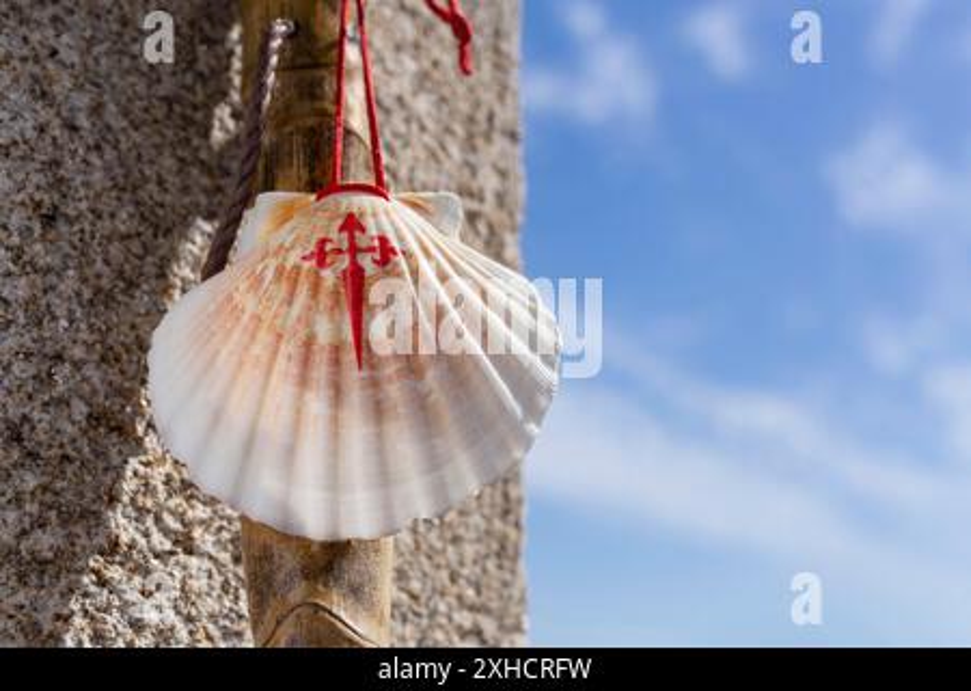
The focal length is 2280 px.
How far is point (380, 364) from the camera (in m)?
0.586
